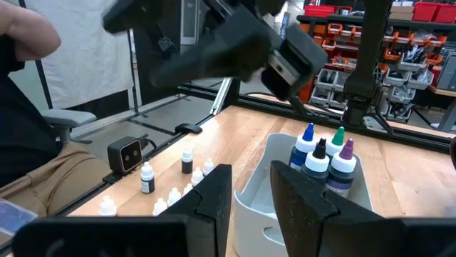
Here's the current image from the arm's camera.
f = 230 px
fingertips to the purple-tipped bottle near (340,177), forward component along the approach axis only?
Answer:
0.152 m
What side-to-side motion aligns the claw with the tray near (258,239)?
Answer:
right 0.018 m
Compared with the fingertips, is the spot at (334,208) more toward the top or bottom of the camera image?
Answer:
bottom
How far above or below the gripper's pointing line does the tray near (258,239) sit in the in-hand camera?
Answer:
down 0.124 m
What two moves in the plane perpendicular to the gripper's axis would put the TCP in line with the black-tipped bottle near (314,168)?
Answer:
right 0.094 m / down 0.089 m
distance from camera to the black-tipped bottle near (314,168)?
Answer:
0.285 m
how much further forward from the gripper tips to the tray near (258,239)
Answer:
0.077 m
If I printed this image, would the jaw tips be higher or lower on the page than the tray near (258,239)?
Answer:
higher
